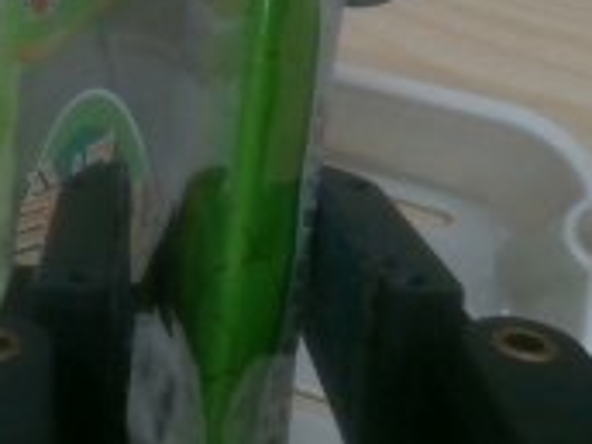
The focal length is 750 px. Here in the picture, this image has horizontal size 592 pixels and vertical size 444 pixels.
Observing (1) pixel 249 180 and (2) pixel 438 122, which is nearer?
(1) pixel 249 180

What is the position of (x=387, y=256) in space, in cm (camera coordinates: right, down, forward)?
(0.9, 0.3, 7.9)

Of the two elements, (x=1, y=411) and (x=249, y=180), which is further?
(x=249, y=180)

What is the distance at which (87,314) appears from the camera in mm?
70

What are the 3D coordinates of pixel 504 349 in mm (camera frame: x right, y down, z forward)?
(18, 11, 73)

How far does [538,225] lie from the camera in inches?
7.42

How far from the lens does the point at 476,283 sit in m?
0.200

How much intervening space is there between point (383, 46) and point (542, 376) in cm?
16.3

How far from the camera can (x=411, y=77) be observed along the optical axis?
219 mm

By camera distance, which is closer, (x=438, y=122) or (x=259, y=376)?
(x=259, y=376)

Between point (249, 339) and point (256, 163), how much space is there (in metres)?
0.019

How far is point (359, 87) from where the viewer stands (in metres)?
0.173

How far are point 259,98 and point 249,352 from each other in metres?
0.027

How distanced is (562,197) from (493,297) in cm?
3.4

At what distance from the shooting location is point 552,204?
0.595 ft

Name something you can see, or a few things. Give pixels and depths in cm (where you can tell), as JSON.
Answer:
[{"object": "white tray", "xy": [514, 129], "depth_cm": 17.3}, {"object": "green snack pouch", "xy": [225, 18]}]

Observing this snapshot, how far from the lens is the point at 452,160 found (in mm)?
190

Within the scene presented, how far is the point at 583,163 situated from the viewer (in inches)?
6.75
